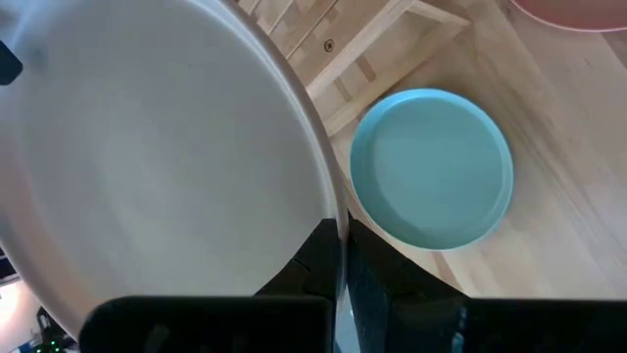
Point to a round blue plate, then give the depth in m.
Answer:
(431, 169), 0.369 m

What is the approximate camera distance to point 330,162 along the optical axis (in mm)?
96

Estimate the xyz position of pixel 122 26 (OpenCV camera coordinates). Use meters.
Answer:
(-0.075, -0.060, 0.123)

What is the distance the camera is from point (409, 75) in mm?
357

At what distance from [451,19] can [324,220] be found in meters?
0.245

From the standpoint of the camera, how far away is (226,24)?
0.103 meters

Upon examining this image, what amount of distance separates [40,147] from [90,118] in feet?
0.113

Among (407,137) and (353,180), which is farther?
(353,180)

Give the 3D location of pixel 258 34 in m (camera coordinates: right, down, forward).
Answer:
(-0.016, -0.041, 0.090)

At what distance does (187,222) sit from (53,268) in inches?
3.38

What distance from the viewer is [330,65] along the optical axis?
0.741 feet

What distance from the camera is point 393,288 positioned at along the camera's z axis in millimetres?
63

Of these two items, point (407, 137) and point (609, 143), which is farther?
point (407, 137)

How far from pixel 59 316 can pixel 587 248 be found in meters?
0.407

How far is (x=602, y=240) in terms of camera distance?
0.929 feet

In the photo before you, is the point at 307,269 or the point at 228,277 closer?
the point at 307,269

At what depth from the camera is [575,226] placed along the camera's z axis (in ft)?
0.961

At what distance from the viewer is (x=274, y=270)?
0.133 meters
